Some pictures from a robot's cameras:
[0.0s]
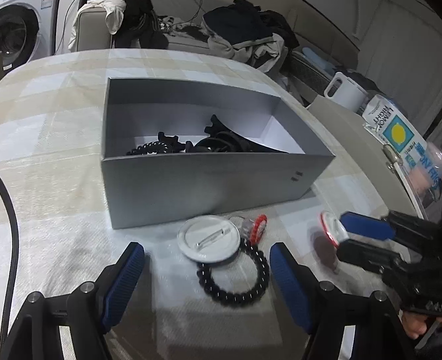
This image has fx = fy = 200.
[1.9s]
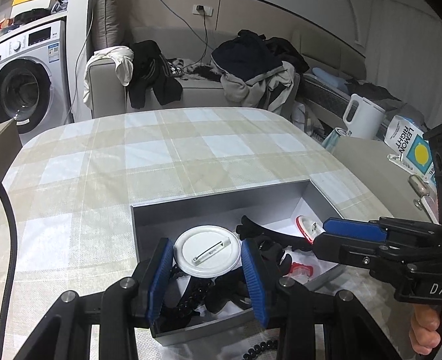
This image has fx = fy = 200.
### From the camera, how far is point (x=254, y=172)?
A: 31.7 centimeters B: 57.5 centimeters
A

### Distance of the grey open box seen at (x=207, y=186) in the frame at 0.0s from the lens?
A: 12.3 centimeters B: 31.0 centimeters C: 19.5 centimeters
A

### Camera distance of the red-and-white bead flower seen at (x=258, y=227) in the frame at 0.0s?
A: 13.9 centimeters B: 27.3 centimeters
A

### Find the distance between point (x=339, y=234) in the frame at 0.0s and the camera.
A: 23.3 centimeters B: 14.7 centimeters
B

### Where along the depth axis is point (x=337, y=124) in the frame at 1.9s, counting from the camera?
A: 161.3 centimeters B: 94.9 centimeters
A

